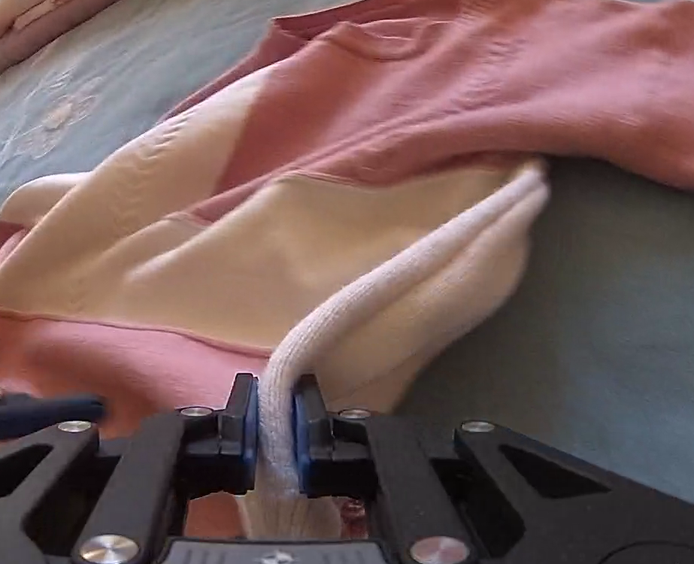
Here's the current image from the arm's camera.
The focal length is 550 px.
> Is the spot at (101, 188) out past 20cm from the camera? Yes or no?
yes
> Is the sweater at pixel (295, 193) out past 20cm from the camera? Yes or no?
yes
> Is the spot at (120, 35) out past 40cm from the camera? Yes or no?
yes
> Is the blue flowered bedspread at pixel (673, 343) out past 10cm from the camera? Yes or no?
yes
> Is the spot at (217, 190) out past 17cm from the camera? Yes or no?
yes
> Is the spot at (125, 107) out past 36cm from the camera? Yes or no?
yes
